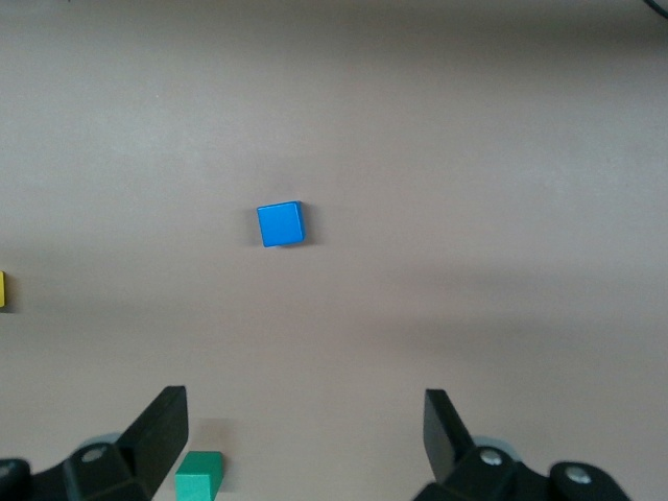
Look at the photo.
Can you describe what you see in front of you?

I see a plain, greyish-beige surface with a blue cube near the middle and a teal-green block at the bottom, close to my left finger. Part of a yellow object shows at the left edge. My two black gripper fingers are open at the bottom of the view.

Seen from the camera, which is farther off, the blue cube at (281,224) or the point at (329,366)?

point at (329,366)

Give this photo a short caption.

An open black gripper above a few colourful blocks on a plain surface.

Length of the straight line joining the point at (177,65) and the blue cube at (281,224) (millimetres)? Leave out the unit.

249

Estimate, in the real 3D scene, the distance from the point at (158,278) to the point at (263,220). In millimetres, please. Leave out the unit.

185

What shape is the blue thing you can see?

It is shaped like a cube.

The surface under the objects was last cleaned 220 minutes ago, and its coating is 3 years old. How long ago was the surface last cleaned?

220 minutes ago

